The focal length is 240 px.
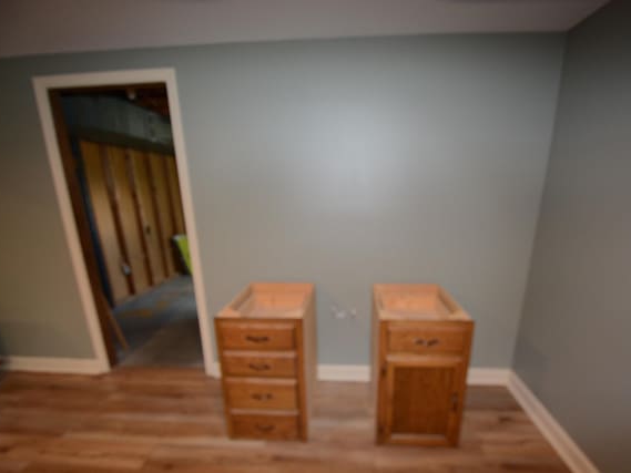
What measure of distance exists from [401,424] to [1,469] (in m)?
2.29

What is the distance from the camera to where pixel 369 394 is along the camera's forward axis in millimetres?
1788

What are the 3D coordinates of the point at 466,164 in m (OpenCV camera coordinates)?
(0.99, -0.47, 1.56)

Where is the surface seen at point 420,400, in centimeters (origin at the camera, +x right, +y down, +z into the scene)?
(61, 94, 138)

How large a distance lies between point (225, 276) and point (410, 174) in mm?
1531

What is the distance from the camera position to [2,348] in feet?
7.12

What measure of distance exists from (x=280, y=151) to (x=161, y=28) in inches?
36.1

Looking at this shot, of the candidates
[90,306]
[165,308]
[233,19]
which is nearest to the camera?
[233,19]

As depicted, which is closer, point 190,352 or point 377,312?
point 377,312

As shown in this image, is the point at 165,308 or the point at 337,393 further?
the point at 165,308

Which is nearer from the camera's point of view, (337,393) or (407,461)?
(407,461)

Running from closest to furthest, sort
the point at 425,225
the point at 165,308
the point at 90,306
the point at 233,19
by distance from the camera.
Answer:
1. the point at 233,19
2. the point at 425,225
3. the point at 90,306
4. the point at 165,308

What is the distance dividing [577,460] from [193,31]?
3.20m

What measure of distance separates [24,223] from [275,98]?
7.05ft

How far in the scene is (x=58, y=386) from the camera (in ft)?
6.57

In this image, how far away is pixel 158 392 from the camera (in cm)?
190

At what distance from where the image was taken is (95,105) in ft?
9.56

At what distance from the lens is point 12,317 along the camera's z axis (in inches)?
82.6

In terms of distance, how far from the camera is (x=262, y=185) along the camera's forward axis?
1.71m

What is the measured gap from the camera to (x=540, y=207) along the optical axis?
1557 mm

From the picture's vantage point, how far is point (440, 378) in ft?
4.38

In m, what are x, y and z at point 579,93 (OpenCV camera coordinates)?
(1.45, -0.78, 1.29)

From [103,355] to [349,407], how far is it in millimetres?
2095
